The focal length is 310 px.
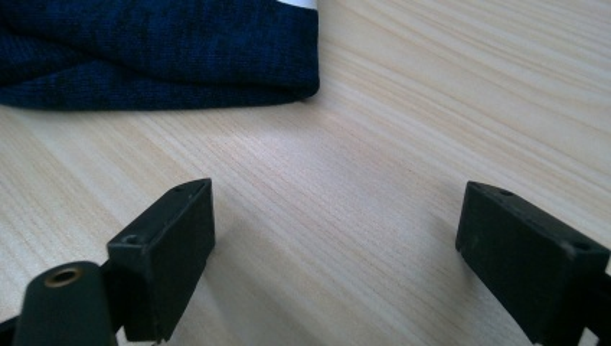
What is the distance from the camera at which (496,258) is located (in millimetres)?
74

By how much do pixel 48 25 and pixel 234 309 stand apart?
12.5 cm

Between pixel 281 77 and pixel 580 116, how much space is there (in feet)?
0.416

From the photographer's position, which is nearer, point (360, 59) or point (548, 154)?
point (548, 154)

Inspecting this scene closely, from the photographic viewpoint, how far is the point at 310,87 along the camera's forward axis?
0.132 meters

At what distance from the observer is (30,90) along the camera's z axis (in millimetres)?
121

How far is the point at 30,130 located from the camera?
0.131 m

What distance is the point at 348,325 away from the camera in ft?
0.315

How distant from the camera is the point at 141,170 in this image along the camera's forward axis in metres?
0.121

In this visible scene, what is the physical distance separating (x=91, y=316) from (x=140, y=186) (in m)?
0.079

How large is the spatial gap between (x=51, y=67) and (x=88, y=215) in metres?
0.061

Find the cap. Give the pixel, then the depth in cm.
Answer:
(166, 49), 12.3 cm

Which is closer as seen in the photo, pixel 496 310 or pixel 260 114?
pixel 496 310

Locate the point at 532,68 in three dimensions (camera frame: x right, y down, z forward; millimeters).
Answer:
(105, -48, 144)

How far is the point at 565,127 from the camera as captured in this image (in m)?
0.129

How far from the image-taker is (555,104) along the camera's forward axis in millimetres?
134

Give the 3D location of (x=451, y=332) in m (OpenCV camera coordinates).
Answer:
(0.045, 0.049, 0.095)

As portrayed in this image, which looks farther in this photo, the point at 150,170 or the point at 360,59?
the point at 360,59
